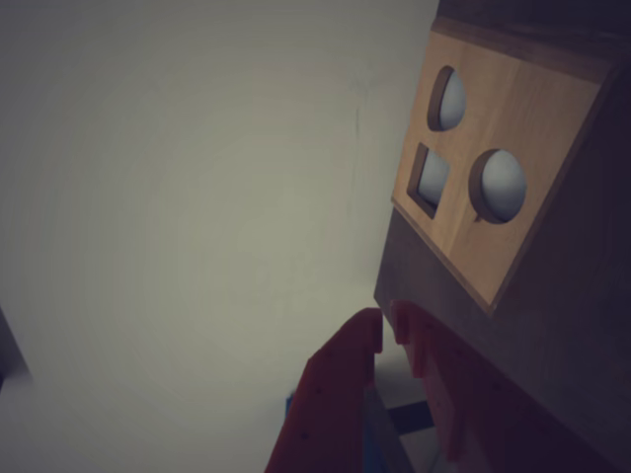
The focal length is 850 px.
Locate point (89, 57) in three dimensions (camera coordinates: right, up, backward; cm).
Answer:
(-26.7, 21.3, -101.1)

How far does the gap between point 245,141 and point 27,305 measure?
34.5cm

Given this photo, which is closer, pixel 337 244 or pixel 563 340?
pixel 563 340

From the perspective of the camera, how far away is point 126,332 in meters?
1.133

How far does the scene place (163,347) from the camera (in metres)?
1.154

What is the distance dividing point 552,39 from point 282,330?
0.588m

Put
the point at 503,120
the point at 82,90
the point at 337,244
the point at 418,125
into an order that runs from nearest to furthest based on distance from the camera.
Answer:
the point at 503,120 < the point at 418,125 < the point at 82,90 < the point at 337,244

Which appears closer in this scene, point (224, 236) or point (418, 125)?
point (418, 125)

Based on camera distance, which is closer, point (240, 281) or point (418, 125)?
point (418, 125)

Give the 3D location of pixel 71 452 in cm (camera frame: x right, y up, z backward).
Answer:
(-33.2, -29.7, -117.7)

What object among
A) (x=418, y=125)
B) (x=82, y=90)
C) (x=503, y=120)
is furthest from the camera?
(x=82, y=90)

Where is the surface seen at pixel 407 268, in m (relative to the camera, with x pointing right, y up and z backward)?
(0.122, -0.042, -1.139)

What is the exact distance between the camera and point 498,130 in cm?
78.2

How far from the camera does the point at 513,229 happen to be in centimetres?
77.6

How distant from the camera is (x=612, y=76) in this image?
682 millimetres

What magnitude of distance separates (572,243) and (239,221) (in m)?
0.427

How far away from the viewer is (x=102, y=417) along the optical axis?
116.8 centimetres

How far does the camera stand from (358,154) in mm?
1132

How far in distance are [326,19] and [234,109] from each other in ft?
0.524

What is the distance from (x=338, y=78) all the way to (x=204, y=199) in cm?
23.2

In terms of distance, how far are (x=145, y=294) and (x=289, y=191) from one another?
23.3 cm

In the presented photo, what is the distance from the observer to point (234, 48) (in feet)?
3.431

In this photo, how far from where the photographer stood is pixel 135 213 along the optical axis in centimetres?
108.4
